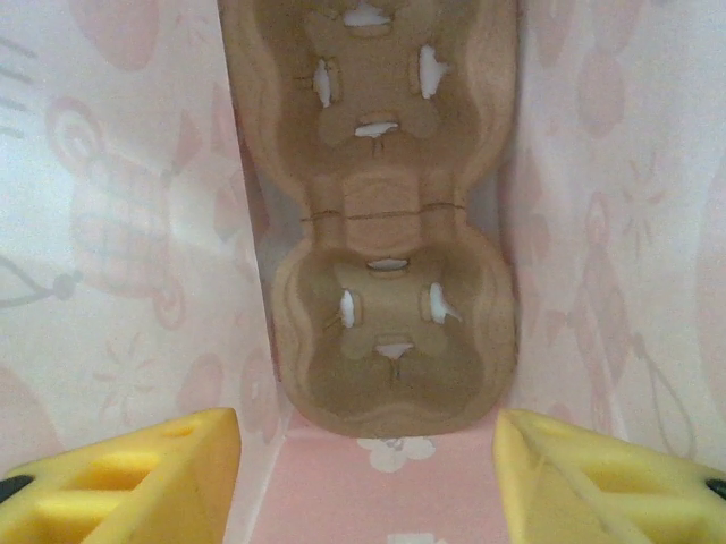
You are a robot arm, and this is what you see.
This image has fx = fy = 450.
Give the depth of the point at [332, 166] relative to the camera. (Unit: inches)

7.6 inches

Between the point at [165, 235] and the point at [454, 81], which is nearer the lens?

the point at [165, 235]

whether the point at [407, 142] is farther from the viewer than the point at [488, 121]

yes

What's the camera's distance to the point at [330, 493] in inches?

7.1 inches

